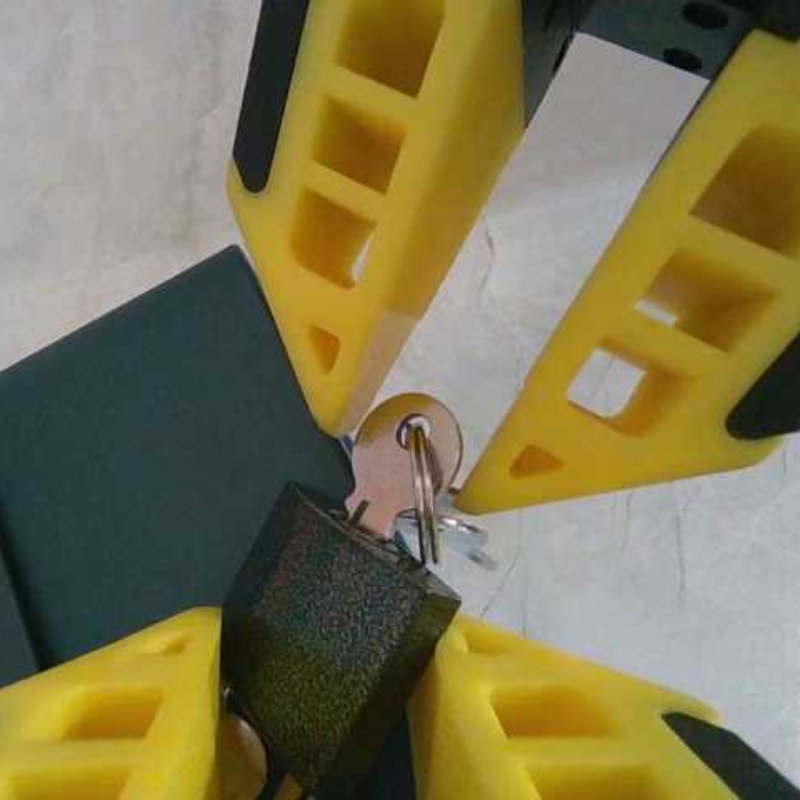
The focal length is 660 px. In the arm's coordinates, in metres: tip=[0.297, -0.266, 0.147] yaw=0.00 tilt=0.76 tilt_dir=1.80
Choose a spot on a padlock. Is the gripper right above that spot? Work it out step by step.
Padlock: at (330, 640)
Going straight down, the gripper lands at: (324, 649)
Offset right in the picture ≈ 0.004 m
Offset up in the picture ≈ 0.002 m
Picture right, in the arm's axes = (cos(yaw), sin(yaw)) = (cos(0.00), sin(0.00)) = (1.000, 0.000)
Picture up, in the arm's axes = (-sin(yaw), cos(yaw)) = (0.000, 1.000)
Move = offset right · picture right + offset up · picture up = 0.004 · (1.000, 0.000) + 0.002 · (0.000, 1.000) = (0.004, 0.002) m
Target = tip + move = (0.297, -0.266) + (0.004, 0.002) = (0.301, -0.264) m
Length of the move = √(0.004² + 0.002²) = 0.004 m
Lined up (within 0.02 m)? 0.004 < 0.02, so yes
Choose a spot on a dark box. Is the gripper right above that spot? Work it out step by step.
Dark box: at (112, 500)
Going straight down, the gripper lands at: (324, 649)
Offset right in the picture ≈ -0.037 m
Offset up in the picture ≈ 0.022 m
Picture right, in the arm's axes = (cos(yaw), sin(yaw)) = (cos(0.00), sin(0.00)) = (1.000, 0.000)
Picture up, in the arm's axes = (-sin(yaw), cos(yaw)) = (0.000, 1.000)
Move = offset right · picture right + offset up · picture up = -0.037 · (1.000, 0.000) + 0.022 · (0.000, 1.000) = (-0.037, 0.022) m
Target = tip + move = (0.297, -0.266) + (-0.037, 0.022) = (0.260, -0.244) m
Length of the move = √((-0.037)² + 0.022²) = 0.043 m
Lined up (within 0.02 m)? 0.043 ≥ 0.02, so no
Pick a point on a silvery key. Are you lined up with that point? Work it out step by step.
Silvery key: at (404, 455)
Going straight down, the gripper lands at: (324, 649)
Offset right in the picture ≈ 0.013 m
Offset up in the picture ≈ 0.025 m
Picture right, in the arm's axes = (cos(yaw), sin(yaw)) = (cos(0.00), sin(0.00)) = (1.000, 0.000)
Picture up, in the arm's axes = (-sin(yaw), cos(yaw)) = (0.000, 1.000)
Move = offset right · picture right + offset up · picture up = 0.013 · (1.000, 0.000) + 0.025 · (0.000, 1.000) = (0.013, 0.025) m
Target = tip + move = (0.297, -0.266) + (0.013, 0.025) = (0.310, -0.241) m
Length of the move = √(0.013² + 0.025²) = 0.028 m
Lined up (within 0.02 m)? 0.028 ≥ 0.02, so no
